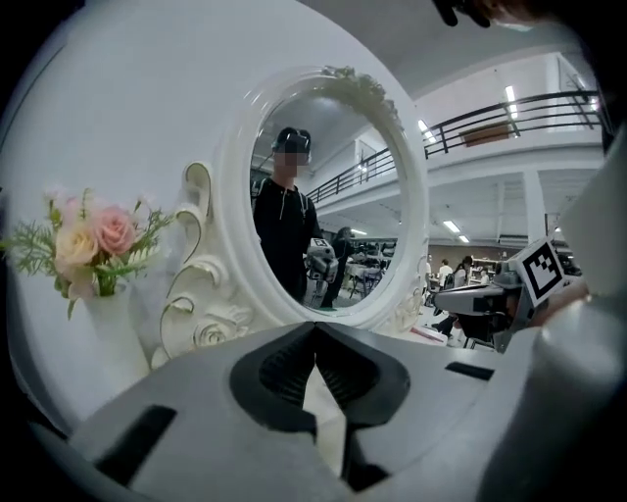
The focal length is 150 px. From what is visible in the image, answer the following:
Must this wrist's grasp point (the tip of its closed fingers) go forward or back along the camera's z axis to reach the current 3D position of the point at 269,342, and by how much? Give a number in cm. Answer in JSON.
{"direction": "back", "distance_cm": 3.8}

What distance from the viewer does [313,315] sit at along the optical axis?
0.810 ft

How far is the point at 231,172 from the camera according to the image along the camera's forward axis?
170mm

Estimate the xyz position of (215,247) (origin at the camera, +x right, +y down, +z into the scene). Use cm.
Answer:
(-12.7, -0.3, 17.0)

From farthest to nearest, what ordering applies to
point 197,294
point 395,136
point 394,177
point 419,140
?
1. point 394,177
2. point 419,140
3. point 395,136
4. point 197,294

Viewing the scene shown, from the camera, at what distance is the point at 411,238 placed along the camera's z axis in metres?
0.41

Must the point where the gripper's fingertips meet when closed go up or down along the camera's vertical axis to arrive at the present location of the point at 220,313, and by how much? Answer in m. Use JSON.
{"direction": "down", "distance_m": 0.033}

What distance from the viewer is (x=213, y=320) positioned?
16.6 cm

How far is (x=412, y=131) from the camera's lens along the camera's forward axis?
452 mm

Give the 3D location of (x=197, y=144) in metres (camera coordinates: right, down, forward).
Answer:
(-0.161, -0.146, 0.147)

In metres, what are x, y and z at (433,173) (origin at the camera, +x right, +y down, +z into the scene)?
(2.065, -1.328, 1.964)

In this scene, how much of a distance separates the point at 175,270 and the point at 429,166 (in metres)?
3.20

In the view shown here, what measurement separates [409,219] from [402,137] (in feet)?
0.86

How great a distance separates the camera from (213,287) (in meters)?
0.17

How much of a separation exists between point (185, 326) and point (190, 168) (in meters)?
0.21

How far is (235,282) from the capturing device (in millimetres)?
182

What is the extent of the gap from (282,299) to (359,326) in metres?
0.18

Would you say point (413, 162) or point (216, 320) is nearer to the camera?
point (216, 320)

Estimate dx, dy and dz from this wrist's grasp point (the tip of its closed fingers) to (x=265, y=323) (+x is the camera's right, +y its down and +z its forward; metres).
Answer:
(-0.080, 0.057, 0.095)

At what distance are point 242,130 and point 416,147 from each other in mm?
654

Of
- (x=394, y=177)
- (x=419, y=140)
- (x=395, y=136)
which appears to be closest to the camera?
(x=395, y=136)

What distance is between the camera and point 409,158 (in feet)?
1.25

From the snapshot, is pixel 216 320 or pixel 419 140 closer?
pixel 216 320

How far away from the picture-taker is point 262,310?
19.6 cm

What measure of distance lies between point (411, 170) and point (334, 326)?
0.53 m

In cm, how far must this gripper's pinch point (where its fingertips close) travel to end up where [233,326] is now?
14.8

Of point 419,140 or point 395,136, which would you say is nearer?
point 395,136
